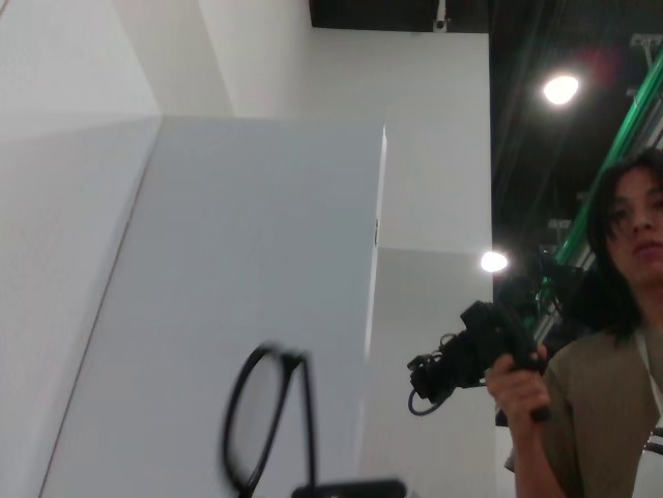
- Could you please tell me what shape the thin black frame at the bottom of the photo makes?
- It forms a narrow, elongated loop.
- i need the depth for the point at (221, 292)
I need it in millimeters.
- 877 millimeters.
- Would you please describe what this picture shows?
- The picture looks up at pale walls and a dark ceiling with bright lights, with a dark-haired person on the right holding a black device with cables, and a thin black looped object in the foreground.
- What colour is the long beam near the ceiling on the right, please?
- The beam is green.
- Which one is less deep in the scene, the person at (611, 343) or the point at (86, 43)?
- The point at (86, 43).
